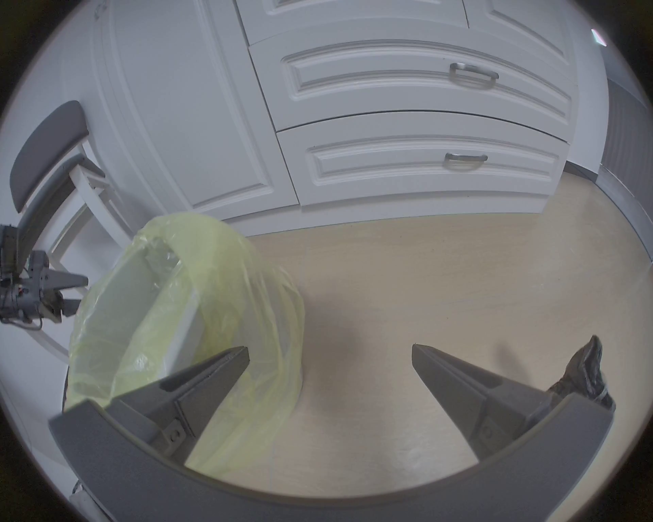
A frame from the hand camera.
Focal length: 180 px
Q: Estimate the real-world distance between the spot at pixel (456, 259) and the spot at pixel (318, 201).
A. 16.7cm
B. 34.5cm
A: B
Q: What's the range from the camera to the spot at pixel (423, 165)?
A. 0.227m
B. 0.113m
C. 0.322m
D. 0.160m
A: C
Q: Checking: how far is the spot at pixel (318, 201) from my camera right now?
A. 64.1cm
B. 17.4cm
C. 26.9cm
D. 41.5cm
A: D
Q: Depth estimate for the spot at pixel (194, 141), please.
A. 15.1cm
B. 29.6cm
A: B
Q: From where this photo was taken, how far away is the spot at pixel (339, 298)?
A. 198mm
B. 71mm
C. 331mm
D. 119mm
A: C
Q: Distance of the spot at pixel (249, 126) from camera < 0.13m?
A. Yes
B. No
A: B
